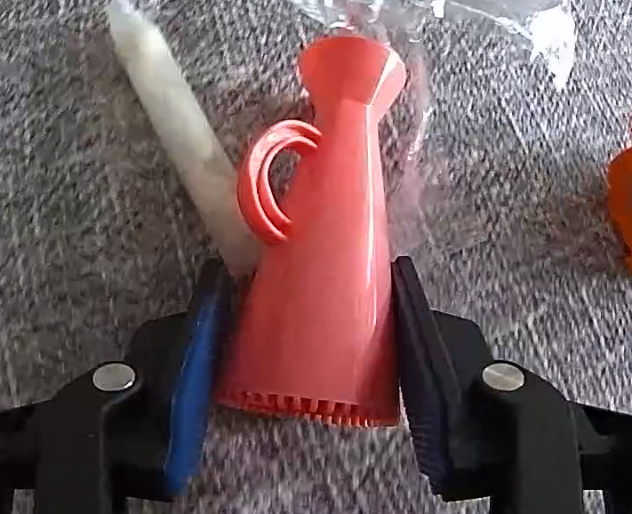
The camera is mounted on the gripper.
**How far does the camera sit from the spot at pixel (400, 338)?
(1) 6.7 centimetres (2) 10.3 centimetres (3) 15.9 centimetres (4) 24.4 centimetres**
2

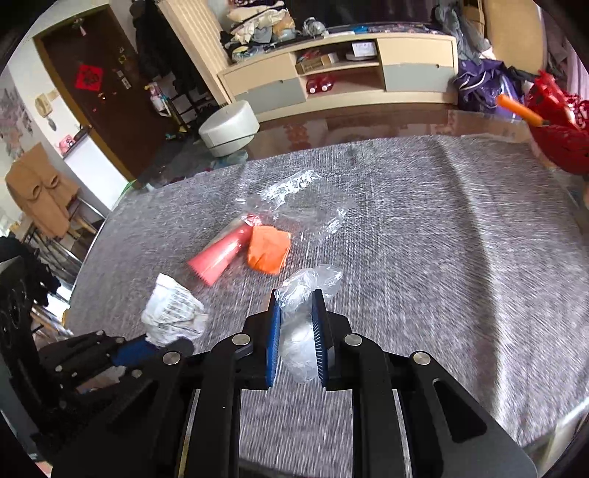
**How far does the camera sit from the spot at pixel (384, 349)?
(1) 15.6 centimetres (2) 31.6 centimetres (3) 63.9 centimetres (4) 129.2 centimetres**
1

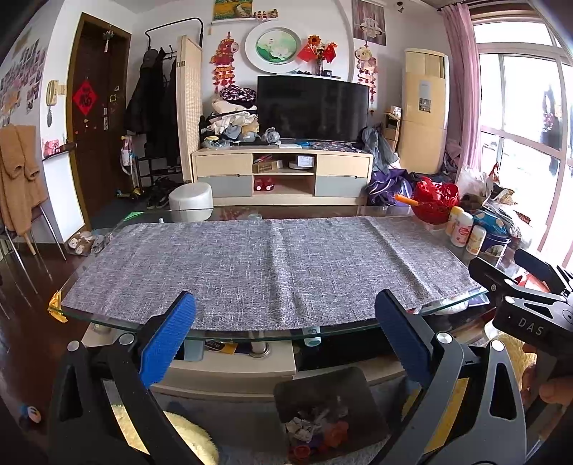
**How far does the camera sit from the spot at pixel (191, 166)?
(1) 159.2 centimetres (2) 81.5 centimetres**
1

